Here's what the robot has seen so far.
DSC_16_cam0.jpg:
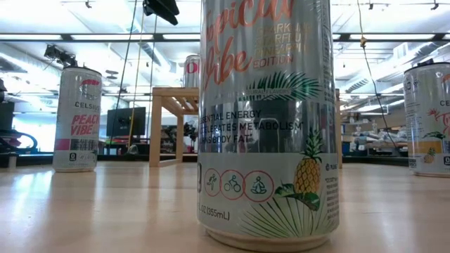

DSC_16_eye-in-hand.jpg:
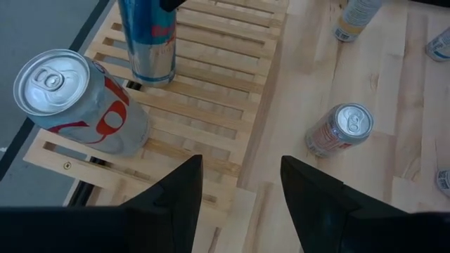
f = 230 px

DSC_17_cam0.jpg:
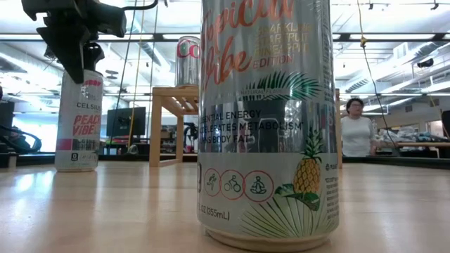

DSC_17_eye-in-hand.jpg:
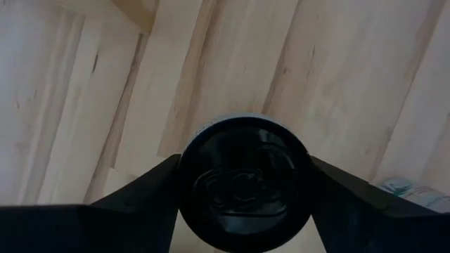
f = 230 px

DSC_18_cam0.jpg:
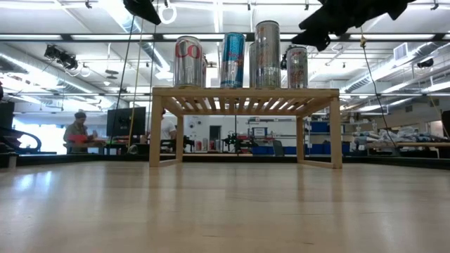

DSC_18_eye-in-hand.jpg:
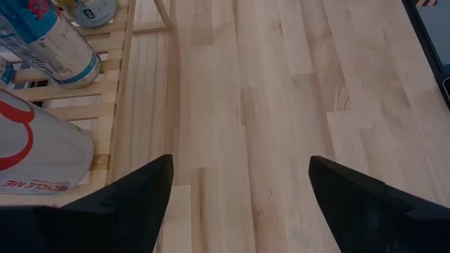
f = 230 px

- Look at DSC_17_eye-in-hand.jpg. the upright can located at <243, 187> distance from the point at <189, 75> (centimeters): 17.3
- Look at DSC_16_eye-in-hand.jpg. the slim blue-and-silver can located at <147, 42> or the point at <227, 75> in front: slim blue-and-silver can located at <147, 42>
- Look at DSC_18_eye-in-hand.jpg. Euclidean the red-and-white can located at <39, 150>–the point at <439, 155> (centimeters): 49.9
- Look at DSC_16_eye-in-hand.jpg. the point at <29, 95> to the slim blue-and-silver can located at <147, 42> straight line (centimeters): 10.8
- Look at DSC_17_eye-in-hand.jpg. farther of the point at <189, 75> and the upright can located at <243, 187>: point at <189, 75>
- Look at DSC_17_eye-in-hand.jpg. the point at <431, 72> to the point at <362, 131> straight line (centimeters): 9.3
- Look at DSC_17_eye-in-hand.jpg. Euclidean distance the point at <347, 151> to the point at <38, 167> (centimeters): 33.9
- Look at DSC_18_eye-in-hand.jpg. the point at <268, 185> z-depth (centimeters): 35.3
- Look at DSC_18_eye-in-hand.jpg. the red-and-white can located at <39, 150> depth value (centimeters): 14.8
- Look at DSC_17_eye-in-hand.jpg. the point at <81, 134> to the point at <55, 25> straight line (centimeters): 11.7
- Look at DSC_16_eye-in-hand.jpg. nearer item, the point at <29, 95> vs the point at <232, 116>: point at <29, 95>
